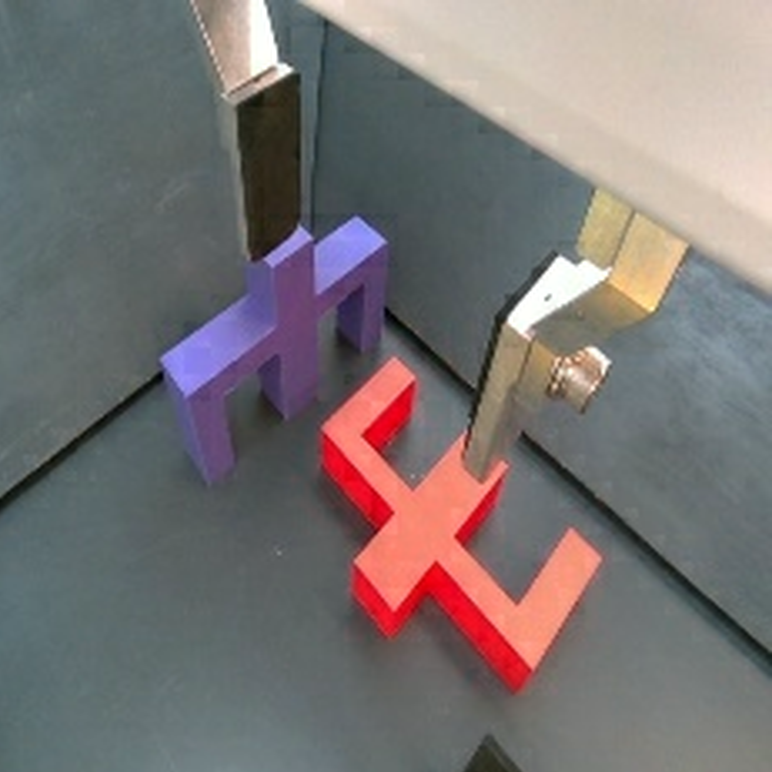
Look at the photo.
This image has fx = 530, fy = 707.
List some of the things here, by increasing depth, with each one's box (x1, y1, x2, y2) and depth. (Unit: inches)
red plastic block: [321, 361, 602, 692]; 11.2 in
purple plastic block: [160, 217, 388, 481]; 12.2 in

